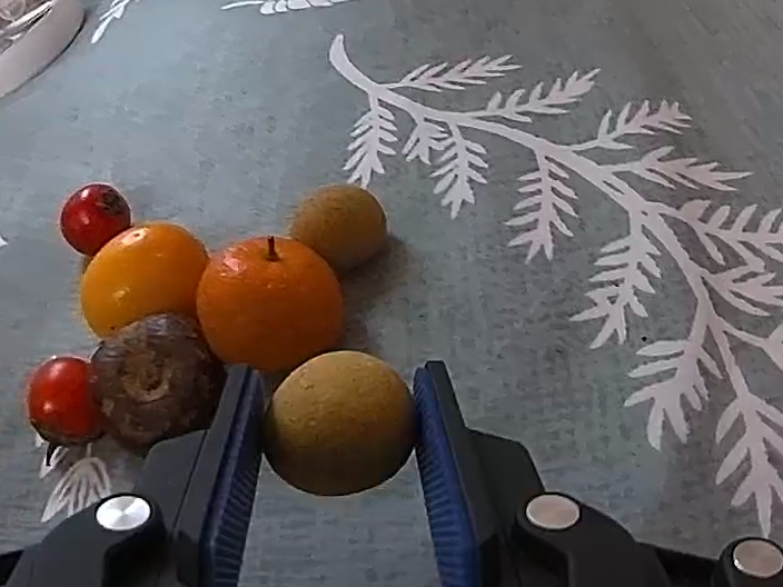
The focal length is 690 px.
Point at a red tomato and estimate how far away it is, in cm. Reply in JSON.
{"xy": [61, 399], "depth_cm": 18.7}
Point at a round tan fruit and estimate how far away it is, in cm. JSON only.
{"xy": [339, 425], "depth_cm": 10.8}
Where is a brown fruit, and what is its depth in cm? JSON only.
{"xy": [156, 381], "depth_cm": 17.9}
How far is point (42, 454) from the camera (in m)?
0.200
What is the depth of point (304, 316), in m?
0.175
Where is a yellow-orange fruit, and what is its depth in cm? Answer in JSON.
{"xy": [141, 277], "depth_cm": 20.5}
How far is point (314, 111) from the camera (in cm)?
28.8
